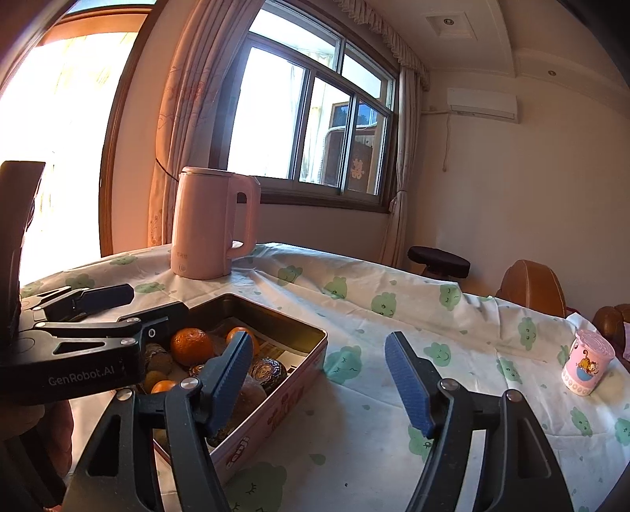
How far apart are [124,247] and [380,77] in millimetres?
2677

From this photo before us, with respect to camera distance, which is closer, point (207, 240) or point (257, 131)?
point (207, 240)

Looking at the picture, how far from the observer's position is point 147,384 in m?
0.159

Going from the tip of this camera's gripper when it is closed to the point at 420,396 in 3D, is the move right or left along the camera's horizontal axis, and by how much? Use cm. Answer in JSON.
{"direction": "right", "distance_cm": 3.6}

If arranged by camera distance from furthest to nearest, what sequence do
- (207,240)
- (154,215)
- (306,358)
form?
1. (154,215)
2. (207,240)
3. (306,358)

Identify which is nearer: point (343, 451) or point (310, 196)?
point (343, 451)

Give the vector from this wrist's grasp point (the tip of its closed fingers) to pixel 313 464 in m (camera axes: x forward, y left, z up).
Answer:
(0.012, 0.005, -0.111)

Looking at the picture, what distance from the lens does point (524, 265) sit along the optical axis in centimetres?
106.5

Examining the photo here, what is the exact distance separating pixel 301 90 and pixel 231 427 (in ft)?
5.847

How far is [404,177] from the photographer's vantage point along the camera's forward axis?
2130 millimetres

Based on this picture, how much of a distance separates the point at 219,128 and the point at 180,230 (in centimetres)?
88.0

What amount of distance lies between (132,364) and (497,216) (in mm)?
2591

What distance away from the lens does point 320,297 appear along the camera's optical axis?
16.41 inches

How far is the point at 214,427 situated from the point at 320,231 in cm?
170.6

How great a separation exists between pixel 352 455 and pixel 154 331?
172 mm

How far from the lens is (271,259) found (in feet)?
1.624

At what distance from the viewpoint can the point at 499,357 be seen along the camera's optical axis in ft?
0.953

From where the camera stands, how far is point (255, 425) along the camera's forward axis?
0.455ft

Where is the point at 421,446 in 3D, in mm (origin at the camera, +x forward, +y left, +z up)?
(159, -92, -156)

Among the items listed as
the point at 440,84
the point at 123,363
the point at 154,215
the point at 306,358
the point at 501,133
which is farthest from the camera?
the point at 440,84

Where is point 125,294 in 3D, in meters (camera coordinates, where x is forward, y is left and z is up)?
(0.162, 0.169, -0.020)

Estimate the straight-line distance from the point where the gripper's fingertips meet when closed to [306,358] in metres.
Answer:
0.086

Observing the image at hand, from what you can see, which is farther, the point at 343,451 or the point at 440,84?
the point at 440,84

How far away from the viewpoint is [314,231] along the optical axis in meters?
1.689

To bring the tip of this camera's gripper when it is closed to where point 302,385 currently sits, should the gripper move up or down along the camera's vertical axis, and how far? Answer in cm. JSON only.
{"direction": "down", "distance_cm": 6.8}

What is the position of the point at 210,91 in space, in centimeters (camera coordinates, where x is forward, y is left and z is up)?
(77.8, 47.7, 80.3)

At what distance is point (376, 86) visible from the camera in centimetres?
193.4
